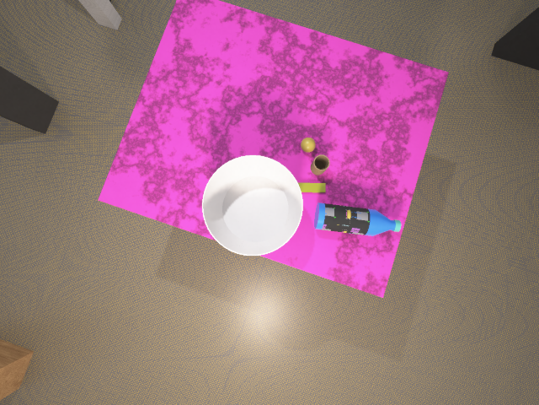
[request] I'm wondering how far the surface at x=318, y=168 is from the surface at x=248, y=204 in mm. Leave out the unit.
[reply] 216
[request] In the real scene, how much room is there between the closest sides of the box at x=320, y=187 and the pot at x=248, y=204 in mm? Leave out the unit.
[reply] 24
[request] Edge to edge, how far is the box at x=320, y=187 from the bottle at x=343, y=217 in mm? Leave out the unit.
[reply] 35
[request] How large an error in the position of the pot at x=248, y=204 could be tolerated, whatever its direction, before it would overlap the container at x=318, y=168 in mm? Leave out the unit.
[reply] 75
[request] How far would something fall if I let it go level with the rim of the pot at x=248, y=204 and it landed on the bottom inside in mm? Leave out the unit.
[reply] 124
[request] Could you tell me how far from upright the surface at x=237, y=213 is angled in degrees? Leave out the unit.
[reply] 90
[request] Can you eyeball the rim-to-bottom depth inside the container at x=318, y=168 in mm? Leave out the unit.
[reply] 51
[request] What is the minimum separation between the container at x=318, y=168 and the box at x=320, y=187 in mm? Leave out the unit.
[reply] 23
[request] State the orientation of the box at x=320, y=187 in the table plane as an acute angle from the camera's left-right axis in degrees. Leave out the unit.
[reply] 1
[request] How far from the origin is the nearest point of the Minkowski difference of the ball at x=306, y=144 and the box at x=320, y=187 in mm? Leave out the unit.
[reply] 82
